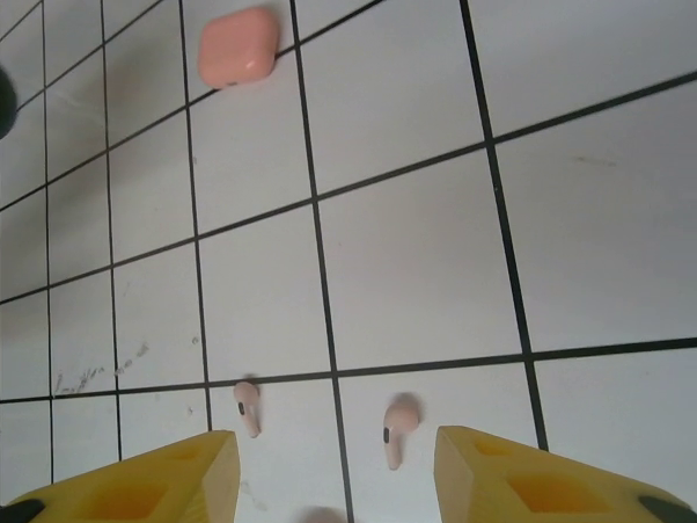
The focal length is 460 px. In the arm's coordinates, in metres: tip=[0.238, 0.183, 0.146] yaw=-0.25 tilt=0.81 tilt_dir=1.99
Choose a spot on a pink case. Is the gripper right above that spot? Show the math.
Pink case: pixel (237, 41)
Where the gripper would land: (499, 391)
Gap right in the image ≈ -0.132 m
Gap up in the image ≈ 0.209 m
Image right, in the arm's axes = (cos(yaw), sin(yaw)) = (cos(-0.25), sin(-0.25)) = (0.969, -0.247)
Image up, in the arm's axes = (-sin(yaw), cos(yaw)) = (0.247, 0.969)
Move = gap right · image right + gap up · image up = -0.132 · (0.969, -0.247) + 0.209 · (0.247, 0.969) = (-0.076, 0.235) m
Goal = tip + move = (0.238, 0.183) + (-0.076, 0.235) = (0.162, 0.418) m
Distance to move = √((-0.076)² + 0.235²) = 0.247 m
Lined up (within 0.02 m)? 0.247 ≥ 0.02, so no
